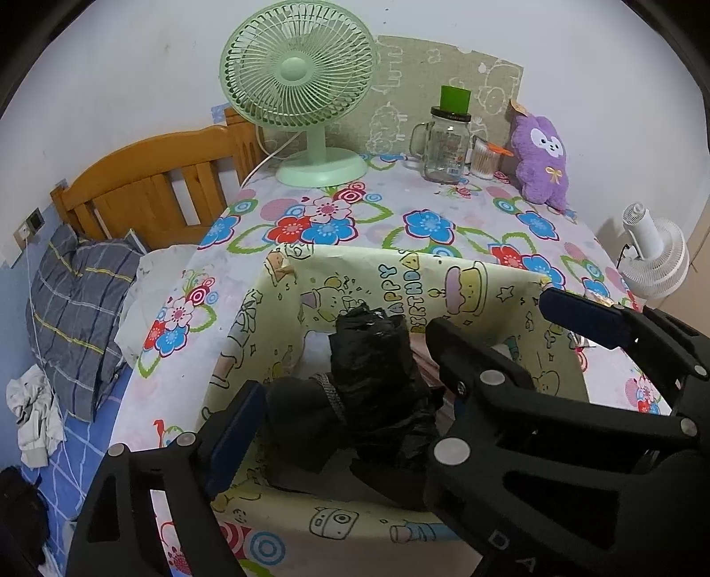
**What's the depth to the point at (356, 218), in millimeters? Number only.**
368

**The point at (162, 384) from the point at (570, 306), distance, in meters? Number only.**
0.321

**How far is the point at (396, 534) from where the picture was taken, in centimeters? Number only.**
7.4

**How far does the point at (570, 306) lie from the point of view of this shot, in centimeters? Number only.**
10.9

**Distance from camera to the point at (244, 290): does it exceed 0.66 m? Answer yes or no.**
No.

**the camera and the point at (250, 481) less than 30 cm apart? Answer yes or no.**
Yes.

